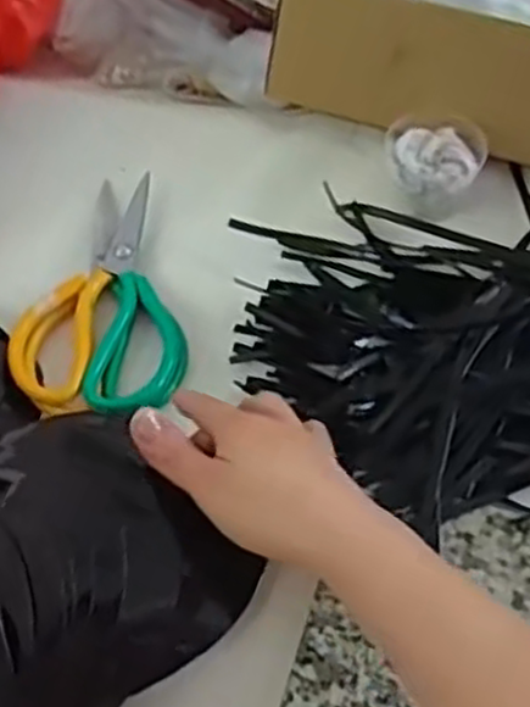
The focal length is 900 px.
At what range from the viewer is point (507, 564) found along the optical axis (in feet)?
1.546

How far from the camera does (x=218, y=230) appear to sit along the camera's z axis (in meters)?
0.630

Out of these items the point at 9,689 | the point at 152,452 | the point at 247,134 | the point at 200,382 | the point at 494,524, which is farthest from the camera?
the point at 247,134

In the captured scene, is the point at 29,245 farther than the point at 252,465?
Yes

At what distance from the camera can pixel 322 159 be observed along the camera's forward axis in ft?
2.206

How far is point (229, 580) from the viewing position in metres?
0.454

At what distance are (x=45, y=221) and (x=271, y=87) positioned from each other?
7.35 inches

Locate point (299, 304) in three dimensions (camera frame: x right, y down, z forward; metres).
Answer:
(0.021, -0.030, 0.569)

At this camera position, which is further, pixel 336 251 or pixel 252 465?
pixel 336 251

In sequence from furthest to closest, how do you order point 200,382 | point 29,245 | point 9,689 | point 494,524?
point 29,245
point 200,382
point 494,524
point 9,689

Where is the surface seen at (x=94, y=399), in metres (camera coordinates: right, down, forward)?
(-0.104, 0.028, 0.544)

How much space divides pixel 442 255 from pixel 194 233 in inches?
6.56

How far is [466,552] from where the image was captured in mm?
477

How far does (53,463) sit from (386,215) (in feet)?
0.978

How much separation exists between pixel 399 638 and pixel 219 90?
485 millimetres

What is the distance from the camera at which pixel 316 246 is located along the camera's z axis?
0.621 metres

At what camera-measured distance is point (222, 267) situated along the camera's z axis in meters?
0.607

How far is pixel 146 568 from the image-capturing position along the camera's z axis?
41.8 centimetres

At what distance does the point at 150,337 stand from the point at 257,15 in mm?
300

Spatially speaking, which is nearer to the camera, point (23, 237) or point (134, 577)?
point (134, 577)

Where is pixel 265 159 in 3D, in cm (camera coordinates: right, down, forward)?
(-0.1, -14.1, 67.7)

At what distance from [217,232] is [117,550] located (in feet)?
0.917

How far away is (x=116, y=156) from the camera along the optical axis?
66.7 centimetres
